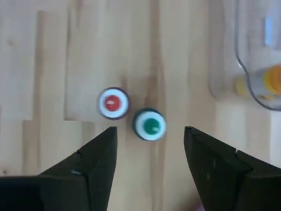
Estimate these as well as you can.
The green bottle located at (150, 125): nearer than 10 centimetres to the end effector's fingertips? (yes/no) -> yes
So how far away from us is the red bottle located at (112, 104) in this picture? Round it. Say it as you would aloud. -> eighteen centimetres
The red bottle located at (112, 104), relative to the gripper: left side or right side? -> left
